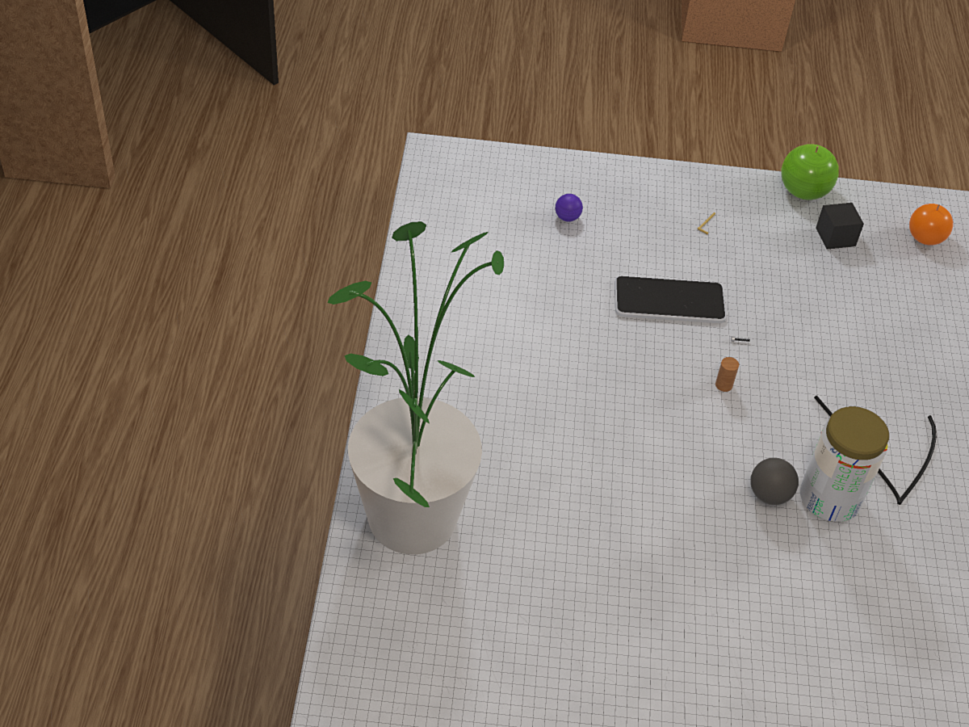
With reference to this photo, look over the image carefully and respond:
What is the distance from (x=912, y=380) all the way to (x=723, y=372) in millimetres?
264

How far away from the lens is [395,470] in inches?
60.04

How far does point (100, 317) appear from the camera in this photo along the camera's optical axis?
2.737m

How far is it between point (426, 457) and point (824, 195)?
82.4cm

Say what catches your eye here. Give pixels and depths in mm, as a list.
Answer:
- cylinder [727,374]: 1779 mm

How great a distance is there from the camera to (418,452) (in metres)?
1.543

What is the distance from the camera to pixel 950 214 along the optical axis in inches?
78.28

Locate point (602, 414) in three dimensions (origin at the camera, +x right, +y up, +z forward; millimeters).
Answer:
(149, -65, 1767)

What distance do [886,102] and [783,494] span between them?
1.951 metres

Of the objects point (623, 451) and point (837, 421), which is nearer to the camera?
point (837, 421)

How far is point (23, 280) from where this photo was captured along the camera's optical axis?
9.152ft

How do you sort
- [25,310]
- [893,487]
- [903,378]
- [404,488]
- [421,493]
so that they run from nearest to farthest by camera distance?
1. [404,488]
2. [421,493]
3. [893,487]
4. [903,378]
5. [25,310]

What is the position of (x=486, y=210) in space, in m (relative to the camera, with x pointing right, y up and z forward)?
(0.003, 0.219, 2.003)

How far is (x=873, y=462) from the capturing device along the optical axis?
1.592 meters

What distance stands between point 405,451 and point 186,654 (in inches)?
35.72

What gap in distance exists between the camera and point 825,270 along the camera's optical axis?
1964 mm

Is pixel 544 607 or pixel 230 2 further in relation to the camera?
pixel 230 2

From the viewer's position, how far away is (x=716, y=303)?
1897 mm
